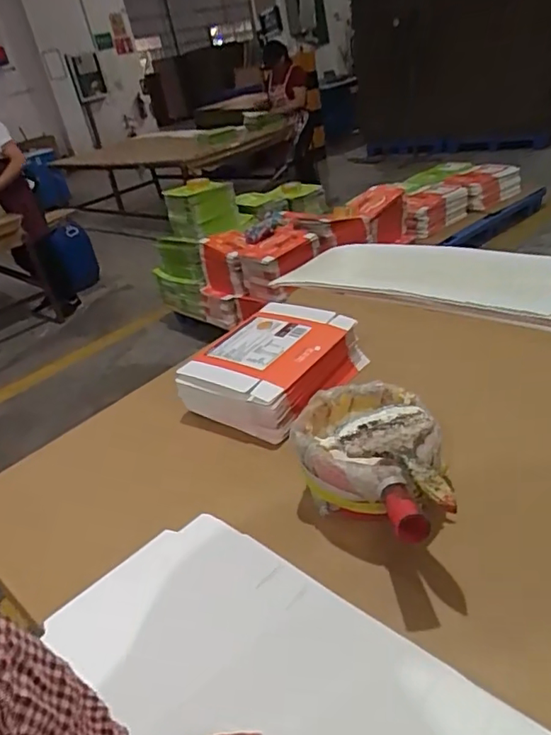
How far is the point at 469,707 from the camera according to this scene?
1.601 ft

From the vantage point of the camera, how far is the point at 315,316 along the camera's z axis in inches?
45.18

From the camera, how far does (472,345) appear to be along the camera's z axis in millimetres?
1267

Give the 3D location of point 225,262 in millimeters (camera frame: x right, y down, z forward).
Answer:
(-261, -550, 2894)

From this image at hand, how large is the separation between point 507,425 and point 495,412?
3.9 centimetres

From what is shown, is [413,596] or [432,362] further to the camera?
[432,362]

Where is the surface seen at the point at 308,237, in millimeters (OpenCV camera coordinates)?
(163, -645, 2744)

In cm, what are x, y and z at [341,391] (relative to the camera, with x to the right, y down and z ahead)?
(10.2, 3.7, 85.4)

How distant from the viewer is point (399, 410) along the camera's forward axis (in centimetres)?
75.2

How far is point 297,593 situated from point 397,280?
1.037 meters

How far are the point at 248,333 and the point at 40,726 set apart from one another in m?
0.821

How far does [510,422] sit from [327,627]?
2.542 ft

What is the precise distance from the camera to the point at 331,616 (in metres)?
0.622

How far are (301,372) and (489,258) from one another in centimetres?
69.7

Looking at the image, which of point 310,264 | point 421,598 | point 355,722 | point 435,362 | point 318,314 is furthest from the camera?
point 310,264

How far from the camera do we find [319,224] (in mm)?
2866

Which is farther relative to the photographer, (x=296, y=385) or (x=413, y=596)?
(x=296, y=385)

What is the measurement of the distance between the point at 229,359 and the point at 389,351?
54.0cm

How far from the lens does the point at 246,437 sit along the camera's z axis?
3.275ft

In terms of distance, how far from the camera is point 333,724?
1.680ft

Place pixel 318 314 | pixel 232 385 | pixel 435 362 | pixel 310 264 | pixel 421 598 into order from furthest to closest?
pixel 310 264
pixel 435 362
pixel 318 314
pixel 232 385
pixel 421 598

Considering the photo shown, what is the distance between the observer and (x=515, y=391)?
47.86 inches

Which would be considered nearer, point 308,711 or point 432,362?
point 308,711
